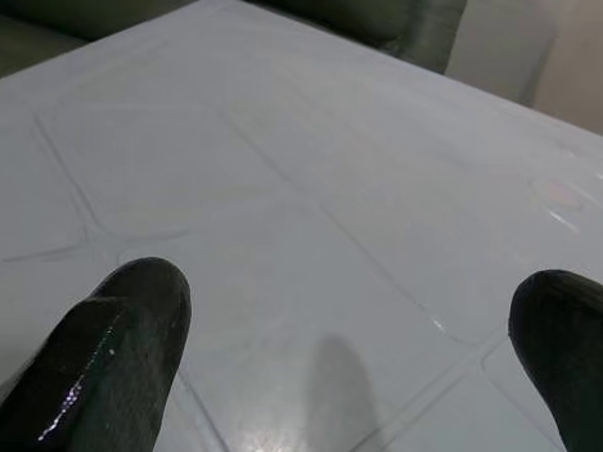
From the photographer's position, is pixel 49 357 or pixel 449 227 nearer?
pixel 49 357

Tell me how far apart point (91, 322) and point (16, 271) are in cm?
10.7

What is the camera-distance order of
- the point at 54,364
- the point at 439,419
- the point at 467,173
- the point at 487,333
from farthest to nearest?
1. the point at 467,173
2. the point at 487,333
3. the point at 439,419
4. the point at 54,364

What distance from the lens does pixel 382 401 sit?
0.165 metres

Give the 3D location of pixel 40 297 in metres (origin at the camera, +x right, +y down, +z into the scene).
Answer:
(-0.077, 0.021, 0.156)

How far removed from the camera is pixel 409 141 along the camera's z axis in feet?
1.407

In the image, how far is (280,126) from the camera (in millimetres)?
360

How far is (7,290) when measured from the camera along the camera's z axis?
0.153 m

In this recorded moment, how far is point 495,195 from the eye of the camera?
1.257 ft

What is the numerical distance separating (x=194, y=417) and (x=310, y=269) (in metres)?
0.094

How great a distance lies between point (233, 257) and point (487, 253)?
156 millimetres

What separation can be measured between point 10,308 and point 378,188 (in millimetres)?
221

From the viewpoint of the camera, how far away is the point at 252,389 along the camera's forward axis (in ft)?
0.496

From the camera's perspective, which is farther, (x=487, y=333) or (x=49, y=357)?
(x=487, y=333)

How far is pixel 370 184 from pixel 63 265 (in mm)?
198

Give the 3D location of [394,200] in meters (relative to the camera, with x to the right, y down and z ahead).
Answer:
(0.056, -0.015, 0.310)

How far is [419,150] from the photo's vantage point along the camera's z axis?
0.416 meters

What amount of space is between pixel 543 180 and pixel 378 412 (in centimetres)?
37.1

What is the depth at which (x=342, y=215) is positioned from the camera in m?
0.272

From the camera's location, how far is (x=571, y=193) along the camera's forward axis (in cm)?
45.9

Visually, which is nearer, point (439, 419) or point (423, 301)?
point (439, 419)

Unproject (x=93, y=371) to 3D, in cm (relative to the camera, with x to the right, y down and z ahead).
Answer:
(-2.5, 1.8, 6.4)

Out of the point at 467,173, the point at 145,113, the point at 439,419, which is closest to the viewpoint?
the point at 439,419
